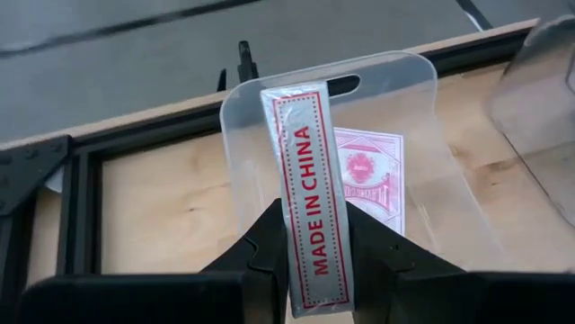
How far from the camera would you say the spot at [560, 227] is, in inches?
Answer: ~9 in
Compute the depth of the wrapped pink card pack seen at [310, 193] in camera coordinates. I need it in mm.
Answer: ~80 mm
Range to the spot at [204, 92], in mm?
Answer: ~1375 mm
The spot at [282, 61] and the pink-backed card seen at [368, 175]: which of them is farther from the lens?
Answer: the spot at [282, 61]
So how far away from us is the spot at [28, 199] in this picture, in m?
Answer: ~0.23 m
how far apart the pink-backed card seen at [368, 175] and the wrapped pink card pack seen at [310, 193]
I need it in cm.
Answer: ~15 cm
